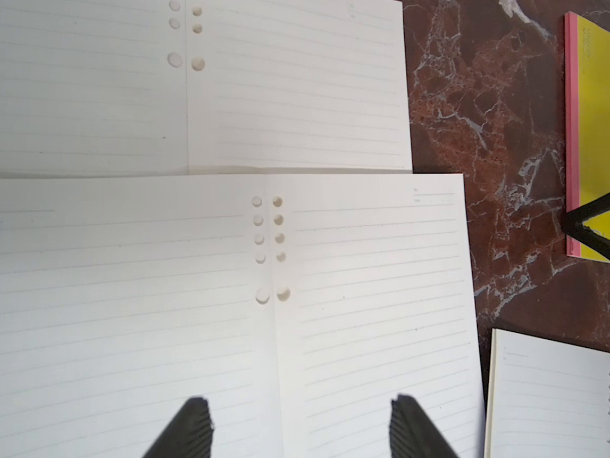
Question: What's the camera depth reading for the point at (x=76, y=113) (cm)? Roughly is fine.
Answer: Roughly 17 centimeters

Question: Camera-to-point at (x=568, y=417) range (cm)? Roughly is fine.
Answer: Roughly 29 centimeters

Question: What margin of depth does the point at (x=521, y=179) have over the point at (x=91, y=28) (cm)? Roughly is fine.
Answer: Roughly 12 centimeters

